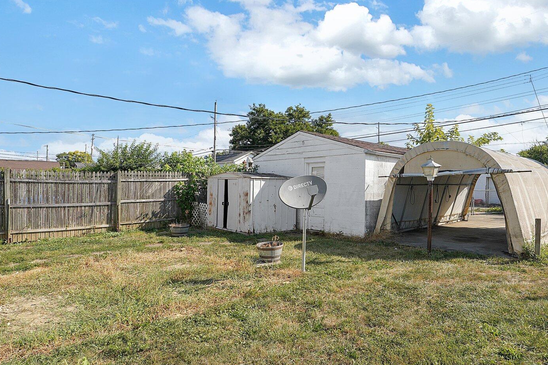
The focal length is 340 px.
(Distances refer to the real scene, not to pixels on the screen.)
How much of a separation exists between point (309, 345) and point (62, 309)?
11.7 feet

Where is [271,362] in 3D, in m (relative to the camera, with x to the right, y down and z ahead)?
(-0.01, 1.78, 3.35)

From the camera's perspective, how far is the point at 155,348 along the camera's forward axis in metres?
3.81

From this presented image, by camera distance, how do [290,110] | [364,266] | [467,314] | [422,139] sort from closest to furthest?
[467,314], [364,266], [422,139], [290,110]

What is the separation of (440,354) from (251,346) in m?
1.99

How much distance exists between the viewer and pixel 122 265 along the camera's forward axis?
24.3ft

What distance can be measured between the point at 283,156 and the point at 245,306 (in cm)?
868

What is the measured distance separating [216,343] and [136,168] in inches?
575

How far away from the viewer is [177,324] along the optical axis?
14.3 ft

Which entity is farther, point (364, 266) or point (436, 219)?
point (436, 219)

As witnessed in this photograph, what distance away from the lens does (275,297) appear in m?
5.24

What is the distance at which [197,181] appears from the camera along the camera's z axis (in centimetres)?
1308

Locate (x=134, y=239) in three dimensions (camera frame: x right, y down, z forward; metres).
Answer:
(-3.95, 1.68, 10.49)

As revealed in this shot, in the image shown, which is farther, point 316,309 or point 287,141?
point 287,141

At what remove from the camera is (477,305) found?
4.55 meters

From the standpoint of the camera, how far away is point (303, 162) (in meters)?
12.3

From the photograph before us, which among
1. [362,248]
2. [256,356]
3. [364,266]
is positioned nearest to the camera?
[256,356]

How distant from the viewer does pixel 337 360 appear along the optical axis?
333 cm

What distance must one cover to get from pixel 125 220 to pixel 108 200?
848 mm

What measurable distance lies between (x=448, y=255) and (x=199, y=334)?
6.26 m

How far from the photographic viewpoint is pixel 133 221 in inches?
483

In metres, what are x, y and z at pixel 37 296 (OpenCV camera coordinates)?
(-3.54, 1.75, 5.66)

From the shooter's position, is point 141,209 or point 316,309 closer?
point 316,309
